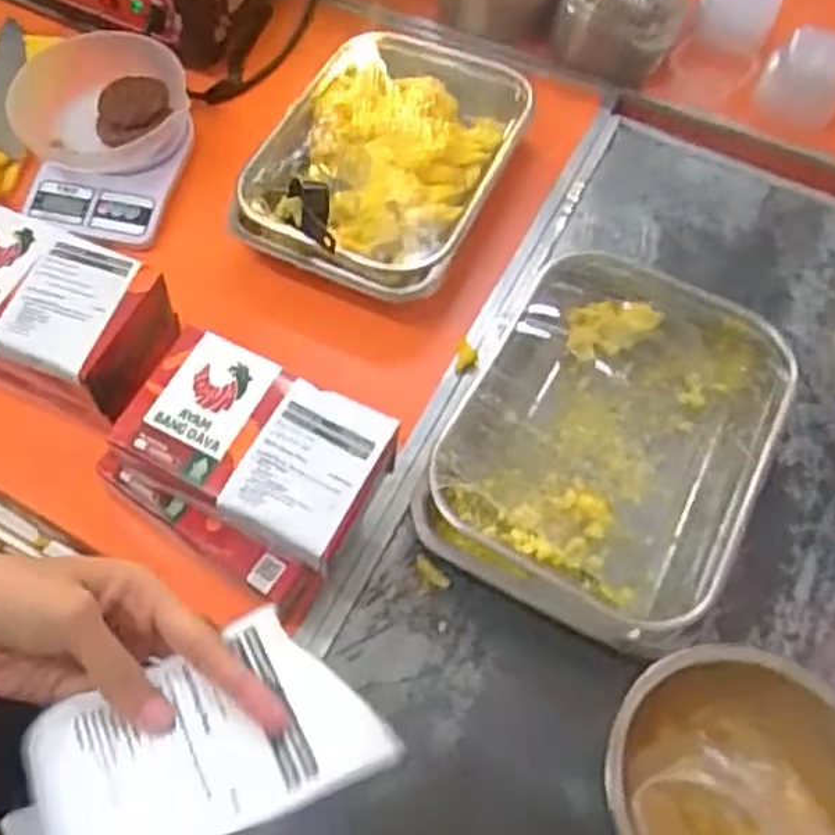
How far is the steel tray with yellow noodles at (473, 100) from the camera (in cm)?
83.4
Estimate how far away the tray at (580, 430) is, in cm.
67.3
